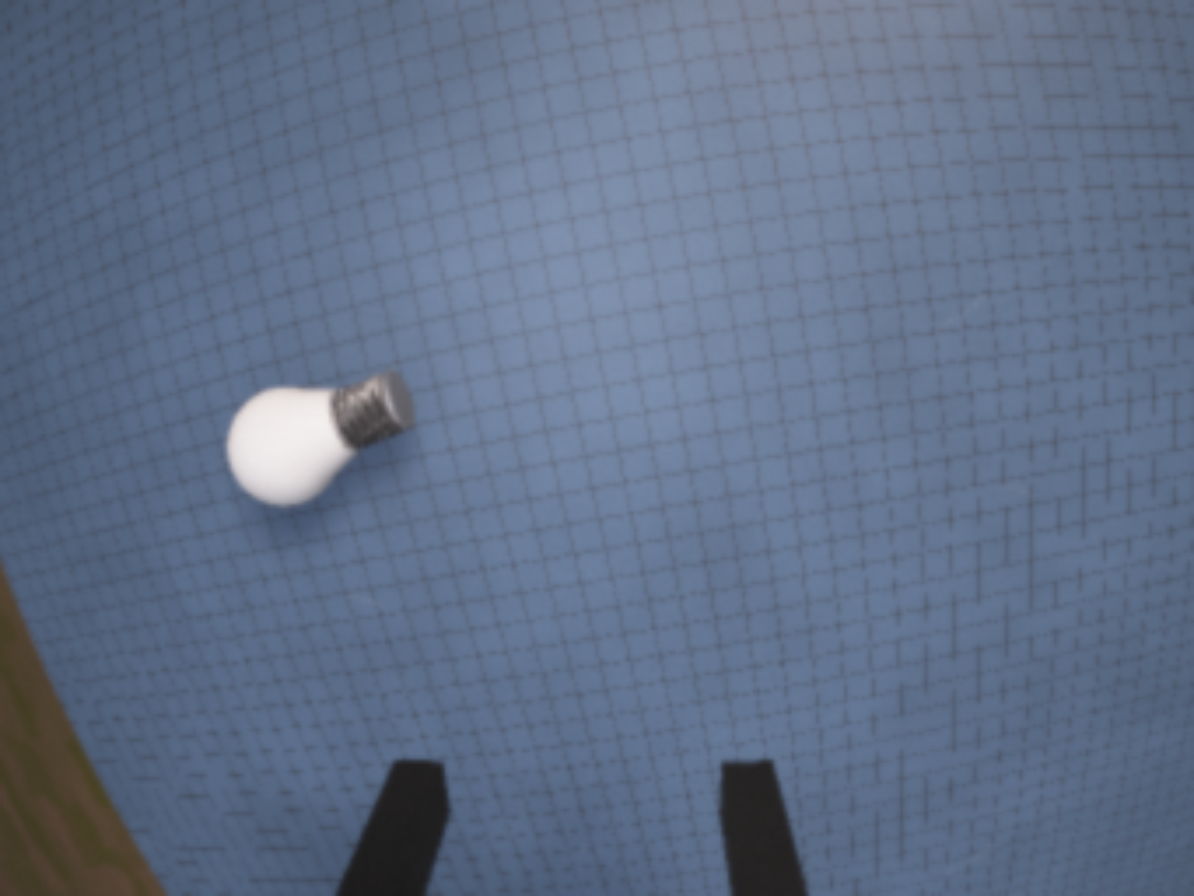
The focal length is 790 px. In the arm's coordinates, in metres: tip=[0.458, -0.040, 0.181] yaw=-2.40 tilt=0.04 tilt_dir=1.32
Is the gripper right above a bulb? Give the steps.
Bulb: at (313, 435)
Spot straight below the gripper: (608, 593)
Offset right in the picture: about -0.071 m
Offset up in the picture: about 0.053 m
Picture right, in the arm's axes = (cos(yaw), sin(yaw)) = (cos(-2.40), sin(-2.40)) = (-0.737, -0.675)
Picture up, in the arm's axes = (-sin(yaw), cos(yaw)) = (0.675, -0.737)
Move = offset right * picture right + offset up * picture up = -0.071 * (-0.737, -0.675) + 0.053 * (0.675, -0.737) = (0.088, 0.009) m
Goal = tip + move = (0.458, -0.040) + (0.088, 0.009) = (0.546, -0.031) m
Length of the move = sqrt(0.088^2 + 0.009^2) = 0.088 m
Lined up (within 0.02 m)? 0.088 >= 0.02, so no
